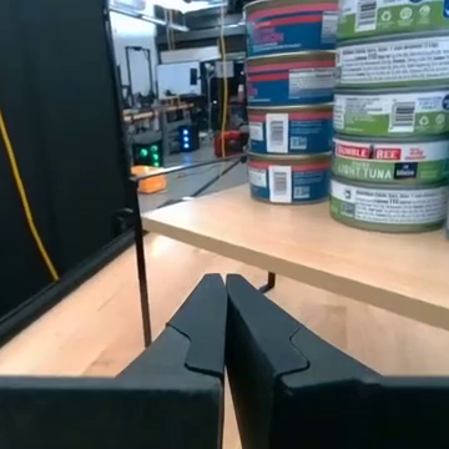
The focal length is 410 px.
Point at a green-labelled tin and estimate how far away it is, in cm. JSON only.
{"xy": [381, 207], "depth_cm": 28.3}
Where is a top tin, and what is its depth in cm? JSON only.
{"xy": [292, 25], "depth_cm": 31.9}
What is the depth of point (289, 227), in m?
0.316
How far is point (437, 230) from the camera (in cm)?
28.3
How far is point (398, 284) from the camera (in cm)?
21.8
